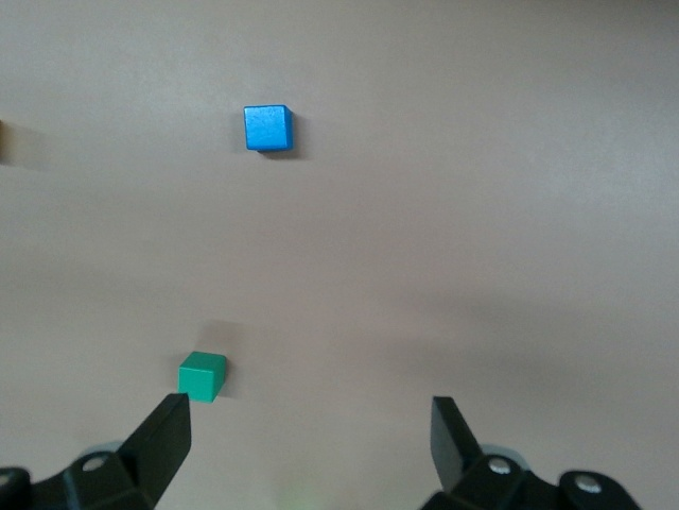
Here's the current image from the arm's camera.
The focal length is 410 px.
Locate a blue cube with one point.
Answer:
<268, 128>
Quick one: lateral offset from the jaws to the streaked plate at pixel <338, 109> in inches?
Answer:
No streaked plate visible
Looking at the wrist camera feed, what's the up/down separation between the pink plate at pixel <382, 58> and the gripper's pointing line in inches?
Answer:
Not in frame
